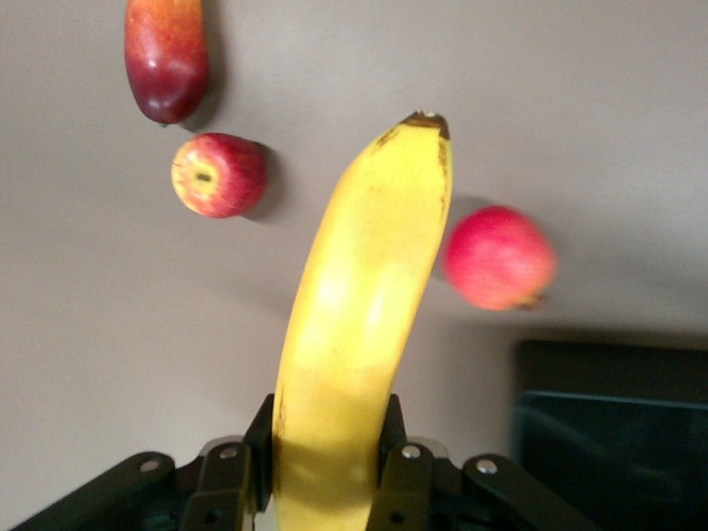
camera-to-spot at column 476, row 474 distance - 10.7 cm
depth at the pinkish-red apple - 29.0 cm
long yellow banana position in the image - column 365, row 300
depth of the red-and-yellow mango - 33.4 cm
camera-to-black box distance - 37.3 cm
